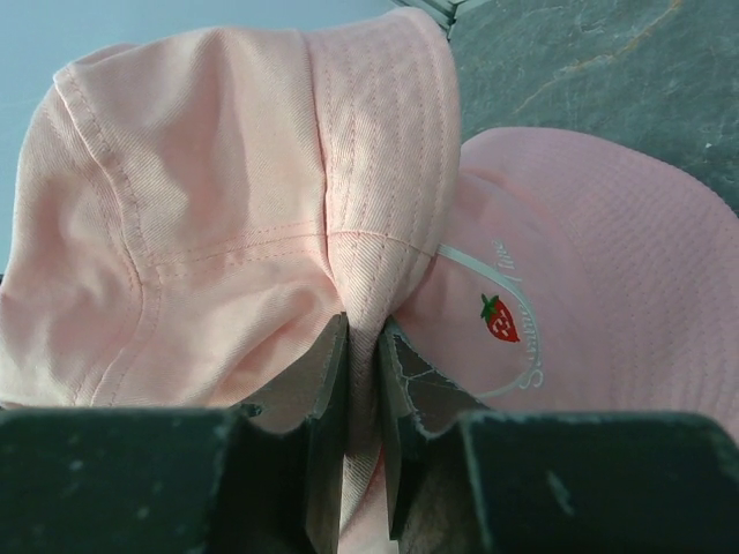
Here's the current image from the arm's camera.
which one is more distant point column 540, row 20 or point column 671, row 291
point column 540, row 20
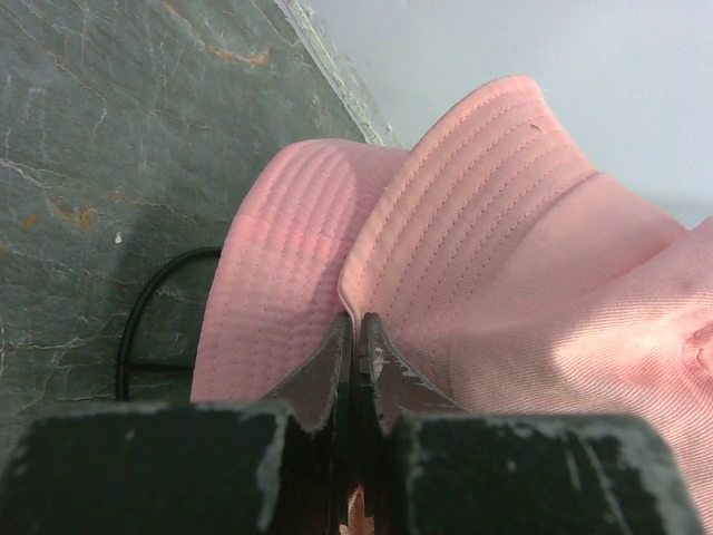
which one is more distant point column 513, row 195 or point column 606, row 38
point column 606, row 38
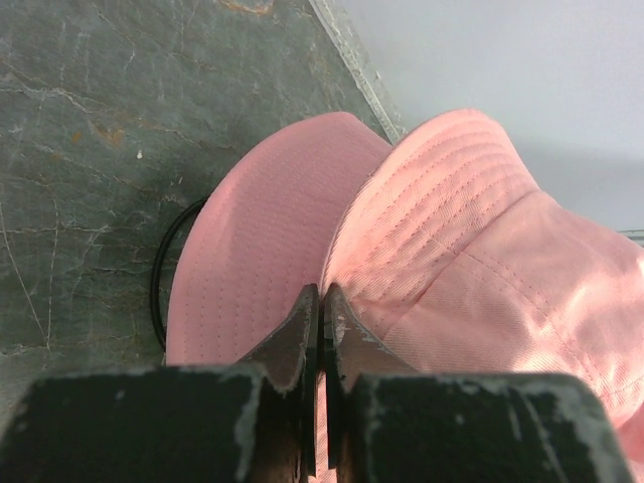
which one is more distant point column 491, row 400 or point column 73, row 227
point column 73, row 227
